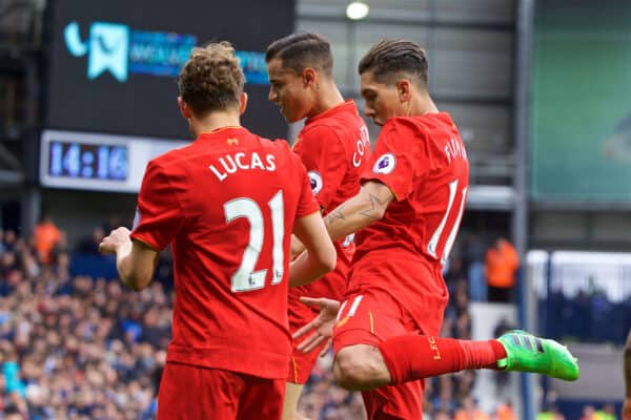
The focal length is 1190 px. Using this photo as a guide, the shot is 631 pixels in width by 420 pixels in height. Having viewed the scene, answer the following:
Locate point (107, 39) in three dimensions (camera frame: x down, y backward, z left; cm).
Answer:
(-318, -2217, 387)

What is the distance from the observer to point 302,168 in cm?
512

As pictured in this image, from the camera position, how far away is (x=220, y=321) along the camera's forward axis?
477cm

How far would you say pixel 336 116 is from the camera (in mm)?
6488

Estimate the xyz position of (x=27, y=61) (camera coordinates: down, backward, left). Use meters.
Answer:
(-2.94, -23.55, 5.69)

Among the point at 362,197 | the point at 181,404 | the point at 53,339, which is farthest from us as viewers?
the point at 53,339

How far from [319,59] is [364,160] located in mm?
623

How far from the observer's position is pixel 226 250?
4.81 m

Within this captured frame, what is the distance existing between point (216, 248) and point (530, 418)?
70.5 feet

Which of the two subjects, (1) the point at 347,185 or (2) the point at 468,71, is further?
(2) the point at 468,71

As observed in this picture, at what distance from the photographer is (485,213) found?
2792cm

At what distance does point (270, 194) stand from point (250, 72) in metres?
17.7

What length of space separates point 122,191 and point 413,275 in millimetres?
17327

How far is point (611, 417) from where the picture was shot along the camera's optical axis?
25.2 meters

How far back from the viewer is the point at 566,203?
27.2 m

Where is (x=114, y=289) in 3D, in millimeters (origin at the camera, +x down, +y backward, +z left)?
(1371, -20562, 3476)

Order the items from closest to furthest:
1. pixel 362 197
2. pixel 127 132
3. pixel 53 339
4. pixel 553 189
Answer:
pixel 362 197 < pixel 53 339 < pixel 127 132 < pixel 553 189

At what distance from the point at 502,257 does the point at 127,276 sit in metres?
21.4

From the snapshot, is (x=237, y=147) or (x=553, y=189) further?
(x=553, y=189)

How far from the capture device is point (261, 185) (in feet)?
16.0

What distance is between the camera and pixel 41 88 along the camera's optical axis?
23.9 meters

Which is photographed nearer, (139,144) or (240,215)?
(240,215)

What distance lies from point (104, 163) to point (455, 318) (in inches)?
300
